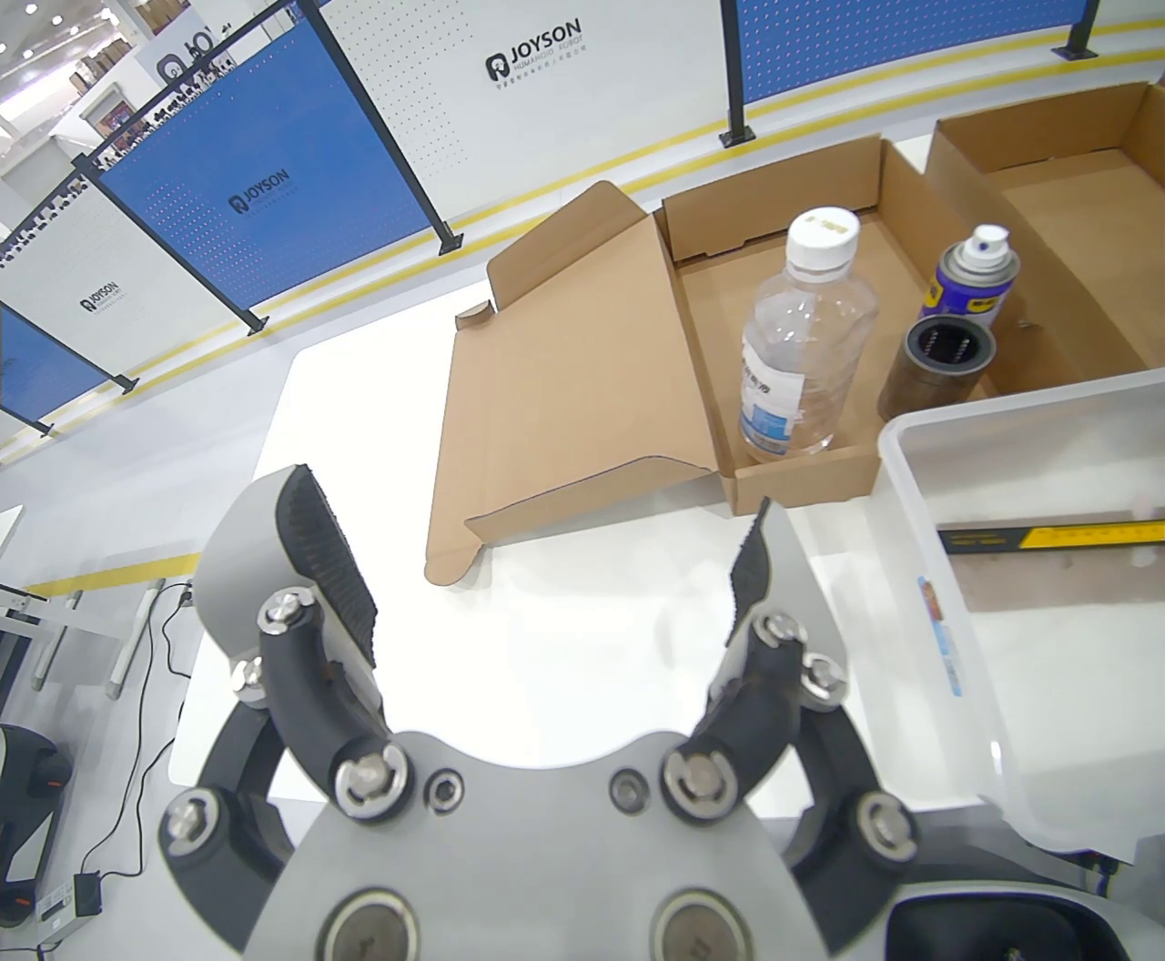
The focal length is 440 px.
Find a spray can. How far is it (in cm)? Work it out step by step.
Position in the image: (974, 278)
Opposite edges: (961, 315), (993, 224)
Apparent size = sqrt((993 - 961)**2 + (315 - 224)**2) = 96 px
Real size ~ 5.4 cm
Distance from the camera = focal length * real size / apparent size = 440 * 5.4 / 96 = 24.8 cm
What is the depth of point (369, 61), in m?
1.683
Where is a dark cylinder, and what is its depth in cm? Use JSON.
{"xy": [937, 374], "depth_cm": 25.7}
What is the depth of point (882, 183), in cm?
39.0
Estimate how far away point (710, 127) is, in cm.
196.0
